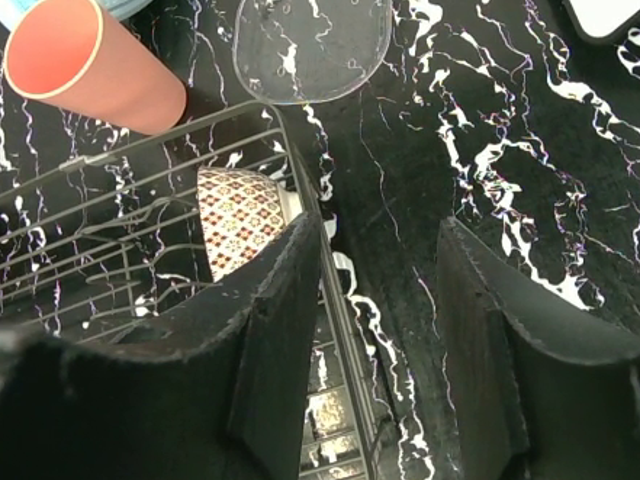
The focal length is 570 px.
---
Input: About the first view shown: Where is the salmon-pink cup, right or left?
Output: left
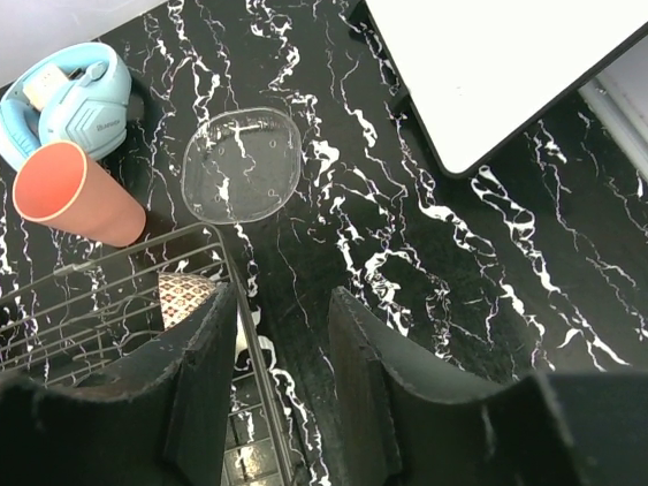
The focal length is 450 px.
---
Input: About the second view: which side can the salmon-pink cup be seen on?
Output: left
